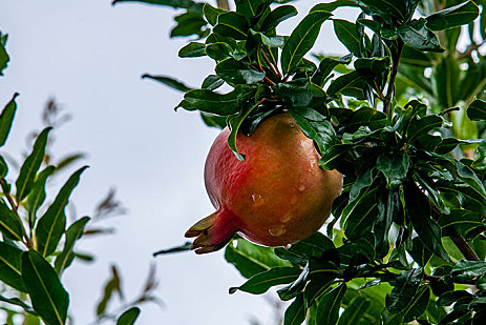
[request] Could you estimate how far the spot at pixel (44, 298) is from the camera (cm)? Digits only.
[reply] 61.0
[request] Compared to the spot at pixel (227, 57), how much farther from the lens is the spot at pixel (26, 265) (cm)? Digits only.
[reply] 13.2
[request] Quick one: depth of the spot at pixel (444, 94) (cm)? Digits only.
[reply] 82.8
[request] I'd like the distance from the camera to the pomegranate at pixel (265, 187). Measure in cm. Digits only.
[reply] 47.9
